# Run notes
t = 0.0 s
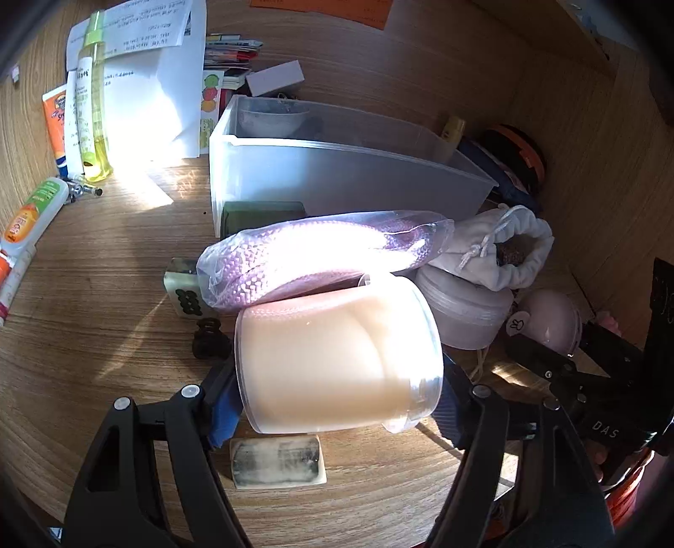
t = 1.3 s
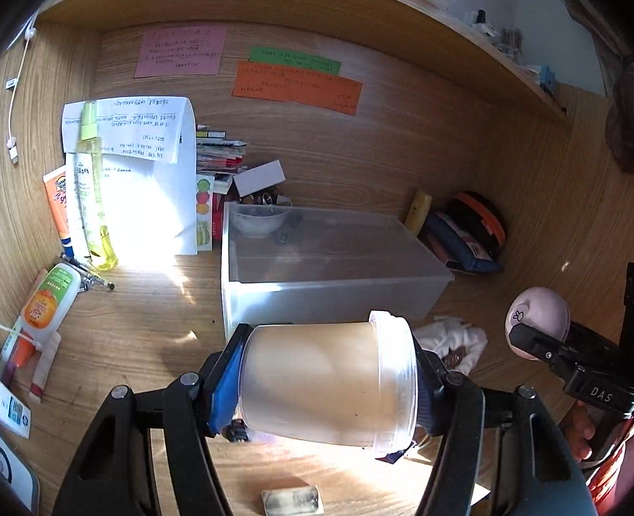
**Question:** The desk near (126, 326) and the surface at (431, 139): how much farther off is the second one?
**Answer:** 0.236 m

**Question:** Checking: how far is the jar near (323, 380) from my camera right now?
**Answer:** 0.083 m

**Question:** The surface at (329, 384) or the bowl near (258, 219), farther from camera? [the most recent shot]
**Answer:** the bowl near (258, 219)

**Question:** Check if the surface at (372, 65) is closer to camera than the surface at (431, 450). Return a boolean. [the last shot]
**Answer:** false

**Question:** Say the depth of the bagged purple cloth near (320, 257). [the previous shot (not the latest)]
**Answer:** 0.092 m

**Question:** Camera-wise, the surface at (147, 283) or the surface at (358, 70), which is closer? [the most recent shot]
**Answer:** the surface at (147, 283)

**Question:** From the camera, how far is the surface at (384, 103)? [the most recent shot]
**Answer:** 0.391 m

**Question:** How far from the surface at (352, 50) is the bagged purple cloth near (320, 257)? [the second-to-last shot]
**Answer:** 0.398 m

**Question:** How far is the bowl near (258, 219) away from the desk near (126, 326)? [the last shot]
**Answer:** 0.214 m

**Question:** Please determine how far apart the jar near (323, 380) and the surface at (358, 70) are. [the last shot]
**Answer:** 0.450 m

